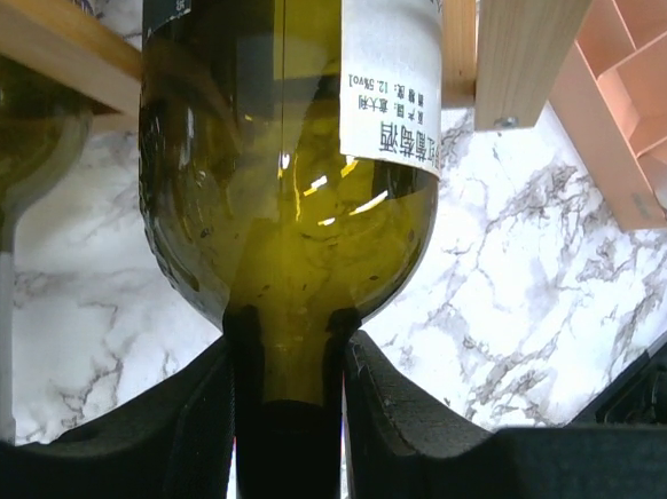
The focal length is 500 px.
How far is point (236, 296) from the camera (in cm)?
11.2
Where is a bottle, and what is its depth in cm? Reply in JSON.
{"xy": [288, 123], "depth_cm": 10.1}
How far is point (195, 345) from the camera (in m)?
0.266
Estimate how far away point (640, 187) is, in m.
0.435
